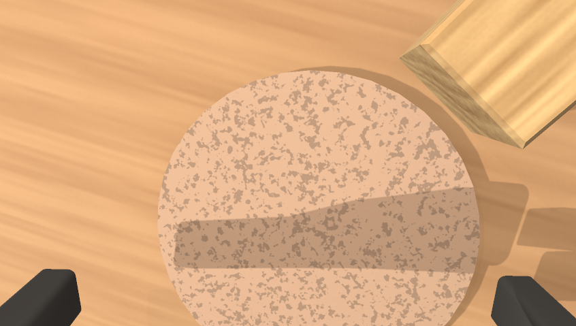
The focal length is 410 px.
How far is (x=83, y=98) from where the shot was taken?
0.414 ft

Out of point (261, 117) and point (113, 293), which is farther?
point (113, 293)

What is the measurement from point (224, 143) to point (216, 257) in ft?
0.116

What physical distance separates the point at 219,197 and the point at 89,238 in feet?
0.161

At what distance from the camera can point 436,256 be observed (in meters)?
0.115

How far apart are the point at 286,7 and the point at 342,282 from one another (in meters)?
0.080

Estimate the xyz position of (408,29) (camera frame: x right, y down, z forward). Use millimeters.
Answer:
(32, -36, 109)

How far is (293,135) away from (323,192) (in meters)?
0.018

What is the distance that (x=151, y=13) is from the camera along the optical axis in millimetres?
119

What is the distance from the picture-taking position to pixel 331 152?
11.4 cm

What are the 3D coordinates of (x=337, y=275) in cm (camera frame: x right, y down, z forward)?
(1.4, 3.3, 12.0)

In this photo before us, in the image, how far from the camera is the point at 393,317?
0.120 m

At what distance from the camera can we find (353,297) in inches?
4.75

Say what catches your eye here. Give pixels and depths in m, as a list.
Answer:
- coaster (318, 209): 0.117 m

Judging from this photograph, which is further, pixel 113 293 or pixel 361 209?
pixel 113 293

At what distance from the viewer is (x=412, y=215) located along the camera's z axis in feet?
0.374

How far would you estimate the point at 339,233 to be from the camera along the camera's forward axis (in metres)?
0.118
